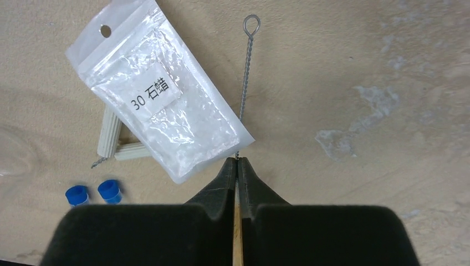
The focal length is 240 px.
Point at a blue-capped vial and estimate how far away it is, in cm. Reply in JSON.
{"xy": [108, 188], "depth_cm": 17.7}
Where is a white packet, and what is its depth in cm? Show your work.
Position in the image: (137, 65)
Opposite edges: (118, 117), (197, 61)
Apparent size = sqrt((197 - 118)**2 + (117 - 61)**2) = 97 px
Real size ~ 5.1 cm
Depth = focal length * real size / apparent size = 240 * 5.1 / 97 = 12.6 cm
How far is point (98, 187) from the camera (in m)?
0.178
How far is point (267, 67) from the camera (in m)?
0.136
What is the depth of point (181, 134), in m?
0.130
